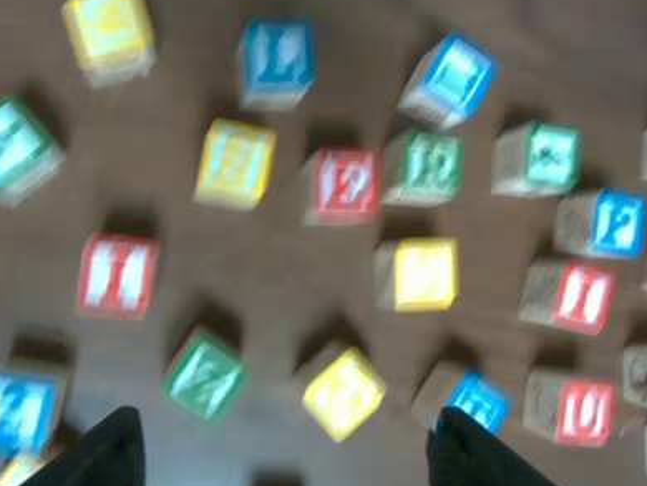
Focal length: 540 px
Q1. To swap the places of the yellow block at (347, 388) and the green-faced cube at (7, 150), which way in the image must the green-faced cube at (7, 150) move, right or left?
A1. Right.

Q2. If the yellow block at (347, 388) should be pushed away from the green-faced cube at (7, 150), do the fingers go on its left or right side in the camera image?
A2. Left.

